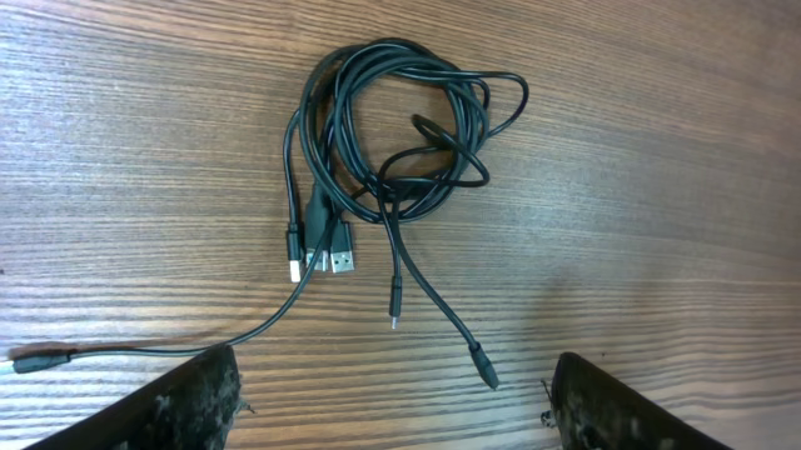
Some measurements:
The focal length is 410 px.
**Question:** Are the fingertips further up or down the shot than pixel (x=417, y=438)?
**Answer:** up

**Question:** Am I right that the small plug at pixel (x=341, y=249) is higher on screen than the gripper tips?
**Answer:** yes

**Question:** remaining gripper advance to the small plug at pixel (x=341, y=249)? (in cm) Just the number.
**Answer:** 13.4

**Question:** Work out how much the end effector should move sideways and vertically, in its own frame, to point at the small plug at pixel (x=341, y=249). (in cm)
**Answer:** 3.4 to the left, 4.3 down

